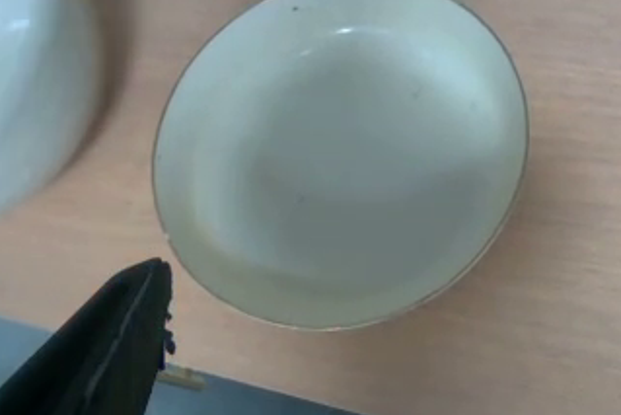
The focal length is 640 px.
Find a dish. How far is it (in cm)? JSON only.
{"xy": [341, 147], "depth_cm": 26.4}
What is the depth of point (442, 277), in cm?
23.7
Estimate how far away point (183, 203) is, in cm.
25.4
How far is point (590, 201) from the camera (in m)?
0.24
